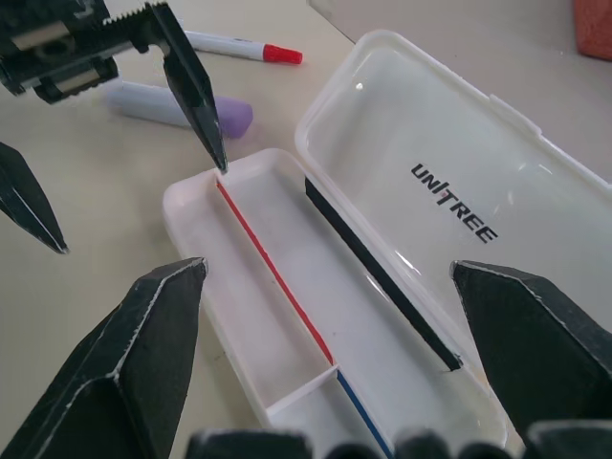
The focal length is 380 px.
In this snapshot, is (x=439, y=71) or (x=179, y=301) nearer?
(x=179, y=301)

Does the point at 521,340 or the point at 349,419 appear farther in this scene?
the point at 349,419

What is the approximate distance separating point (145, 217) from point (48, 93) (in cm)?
8.5

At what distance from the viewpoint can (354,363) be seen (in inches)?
7.06

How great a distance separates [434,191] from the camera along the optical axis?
188 millimetres

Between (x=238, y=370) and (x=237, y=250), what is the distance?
0.068 metres

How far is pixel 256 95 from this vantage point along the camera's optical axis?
296mm

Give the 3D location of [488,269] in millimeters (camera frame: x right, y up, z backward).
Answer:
(42, -9, -86)

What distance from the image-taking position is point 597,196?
5.53 inches

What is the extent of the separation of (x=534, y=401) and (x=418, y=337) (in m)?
0.120

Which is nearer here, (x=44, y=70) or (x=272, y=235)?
(x=44, y=70)

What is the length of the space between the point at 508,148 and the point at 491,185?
1.7 cm

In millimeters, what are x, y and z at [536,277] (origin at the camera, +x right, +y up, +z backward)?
(47, -10, -75)

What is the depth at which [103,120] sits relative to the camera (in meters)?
0.274

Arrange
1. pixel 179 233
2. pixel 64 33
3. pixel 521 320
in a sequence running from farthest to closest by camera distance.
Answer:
pixel 179 233 > pixel 64 33 > pixel 521 320

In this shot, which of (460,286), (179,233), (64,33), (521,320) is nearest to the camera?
(521,320)

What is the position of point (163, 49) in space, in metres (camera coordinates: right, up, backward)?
(-0.063, 0.082, -0.169)

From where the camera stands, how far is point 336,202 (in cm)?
22.0

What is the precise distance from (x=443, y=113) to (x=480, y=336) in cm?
13.0

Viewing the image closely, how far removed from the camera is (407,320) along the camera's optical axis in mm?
191

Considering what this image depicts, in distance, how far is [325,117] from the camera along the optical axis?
23.1cm

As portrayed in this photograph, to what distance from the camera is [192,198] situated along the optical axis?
235 mm

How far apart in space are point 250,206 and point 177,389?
0.162 meters
